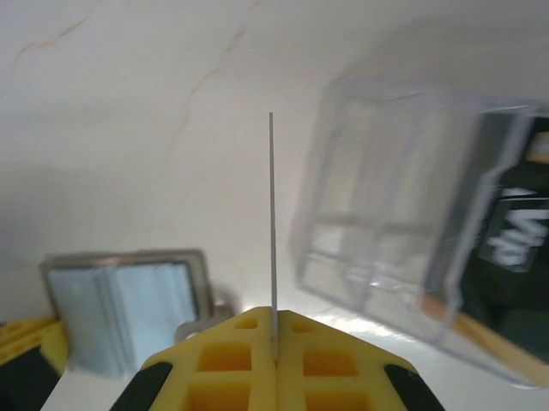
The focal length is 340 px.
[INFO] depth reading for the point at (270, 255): 22cm
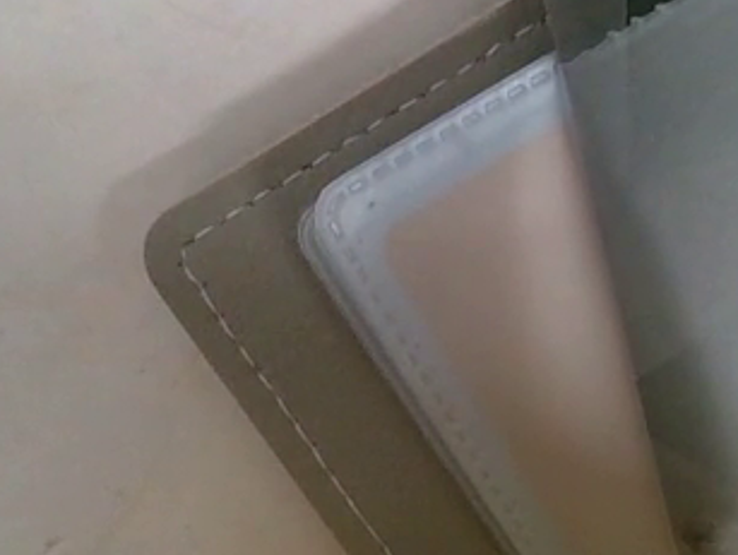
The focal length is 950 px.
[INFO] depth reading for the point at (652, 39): 7cm
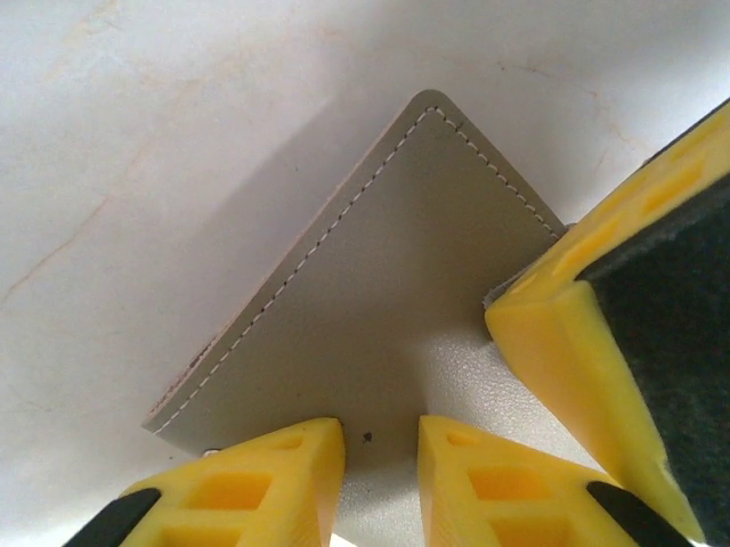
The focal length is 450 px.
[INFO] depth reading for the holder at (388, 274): 8cm
